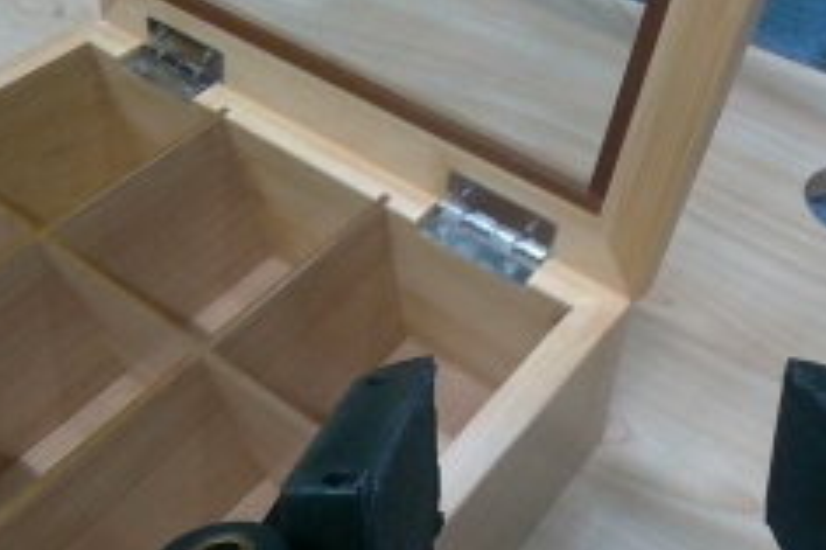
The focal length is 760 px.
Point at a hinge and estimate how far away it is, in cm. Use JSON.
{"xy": [477, 222], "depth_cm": 22.1}
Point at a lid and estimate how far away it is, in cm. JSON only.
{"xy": [488, 75], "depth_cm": 38.6}
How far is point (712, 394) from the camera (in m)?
0.279
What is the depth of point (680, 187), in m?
0.193
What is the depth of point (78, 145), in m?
0.283
